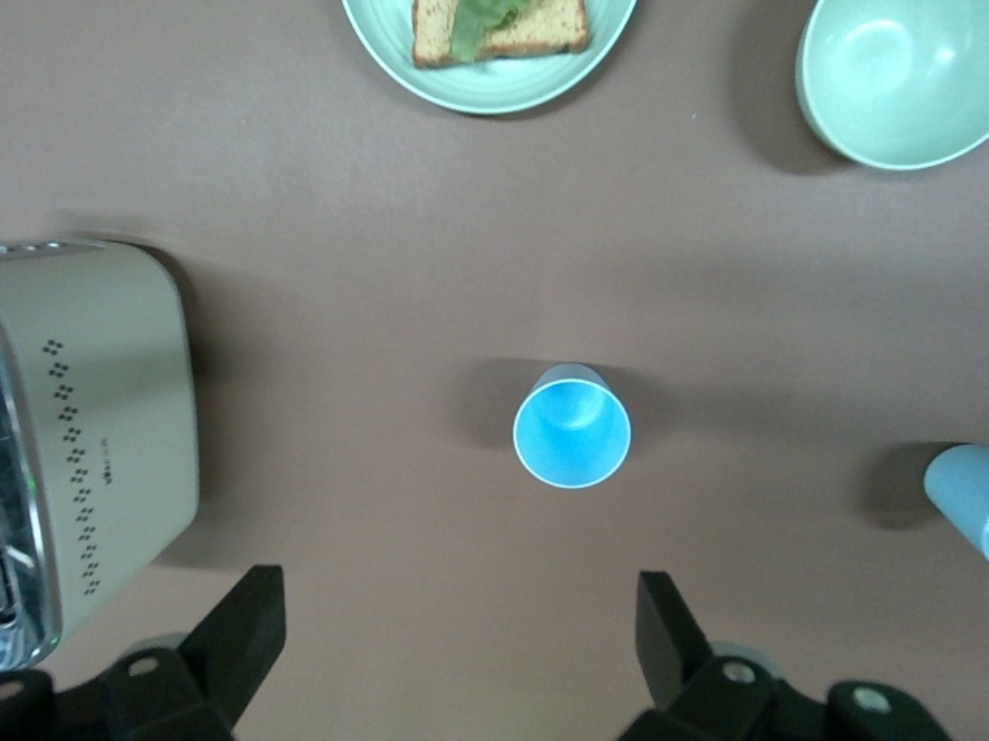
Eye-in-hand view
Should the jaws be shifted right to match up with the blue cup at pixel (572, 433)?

Yes.

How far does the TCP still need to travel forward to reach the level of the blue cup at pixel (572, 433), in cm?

30.5 cm forward.

